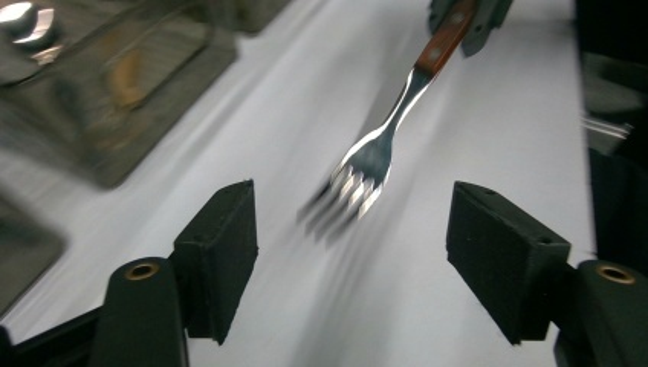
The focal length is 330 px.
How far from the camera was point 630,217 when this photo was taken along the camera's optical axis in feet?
0.89

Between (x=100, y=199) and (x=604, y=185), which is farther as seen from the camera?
(x=604, y=185)

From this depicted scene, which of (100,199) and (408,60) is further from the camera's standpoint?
(408,60)

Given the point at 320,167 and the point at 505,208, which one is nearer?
the point at 505,208

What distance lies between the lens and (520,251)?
70mm

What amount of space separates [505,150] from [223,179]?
7.32 inches

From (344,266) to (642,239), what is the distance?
0.25m

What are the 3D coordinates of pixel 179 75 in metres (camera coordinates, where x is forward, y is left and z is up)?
(0.211, 0.092, 0.069)

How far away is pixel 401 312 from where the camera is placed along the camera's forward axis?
16.2 centimetres

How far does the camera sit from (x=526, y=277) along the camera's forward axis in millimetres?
68

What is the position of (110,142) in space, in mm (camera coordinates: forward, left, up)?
(179, 116, 22)

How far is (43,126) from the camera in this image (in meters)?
0.15

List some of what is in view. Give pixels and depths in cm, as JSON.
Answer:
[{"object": "bin", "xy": [115, 98], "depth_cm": 17.1}, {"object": "fork", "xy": [375, 156], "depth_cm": 19.5}]

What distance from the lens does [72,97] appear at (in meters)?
0.15

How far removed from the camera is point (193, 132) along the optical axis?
221mm

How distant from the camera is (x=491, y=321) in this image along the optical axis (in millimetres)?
161

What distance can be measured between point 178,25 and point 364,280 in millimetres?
180

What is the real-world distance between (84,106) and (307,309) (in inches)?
5.70
